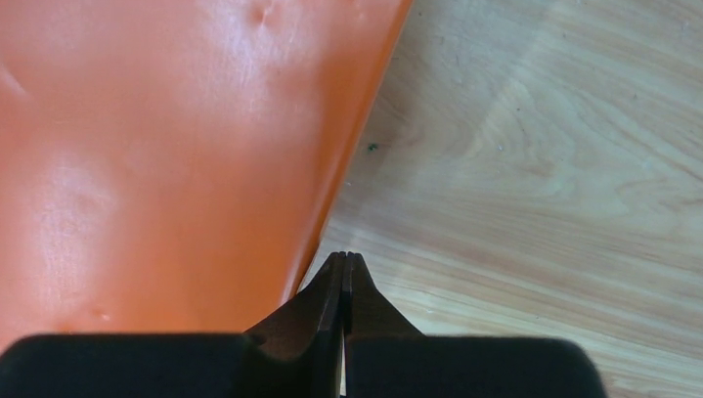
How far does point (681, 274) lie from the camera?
0.174 meters

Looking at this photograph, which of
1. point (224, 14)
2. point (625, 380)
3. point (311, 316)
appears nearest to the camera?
point (311, 316)

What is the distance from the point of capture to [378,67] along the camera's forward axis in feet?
0.418

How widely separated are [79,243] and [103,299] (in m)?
0.025

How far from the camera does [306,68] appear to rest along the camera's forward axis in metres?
0.124

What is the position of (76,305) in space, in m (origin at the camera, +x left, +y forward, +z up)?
(0.107, 0.165, -0.042)

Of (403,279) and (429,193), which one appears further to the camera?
(403,279)

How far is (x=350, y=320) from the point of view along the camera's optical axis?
8.7 centimetres

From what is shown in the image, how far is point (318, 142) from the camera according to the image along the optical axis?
13.5cm

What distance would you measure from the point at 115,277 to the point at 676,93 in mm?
206

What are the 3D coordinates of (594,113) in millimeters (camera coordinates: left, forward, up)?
(-82, 139, 29)

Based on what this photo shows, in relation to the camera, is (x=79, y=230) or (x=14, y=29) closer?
(x=14, y=29)

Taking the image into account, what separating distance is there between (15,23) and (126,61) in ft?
0.107

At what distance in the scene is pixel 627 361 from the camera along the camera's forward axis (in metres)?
0.208

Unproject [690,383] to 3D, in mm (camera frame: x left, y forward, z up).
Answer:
(-182, 216, -99)

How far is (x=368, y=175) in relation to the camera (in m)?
0.158

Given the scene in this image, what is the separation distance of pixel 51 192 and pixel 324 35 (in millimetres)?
109

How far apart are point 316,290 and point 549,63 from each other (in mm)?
100

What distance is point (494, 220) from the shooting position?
0.544 feet

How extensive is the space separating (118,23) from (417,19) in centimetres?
8.7

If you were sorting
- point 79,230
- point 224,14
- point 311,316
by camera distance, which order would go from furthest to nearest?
point 79,230, point 224,14, point 311,316

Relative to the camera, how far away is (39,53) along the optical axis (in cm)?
12.9

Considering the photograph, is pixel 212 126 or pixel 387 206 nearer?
pixel 212 126
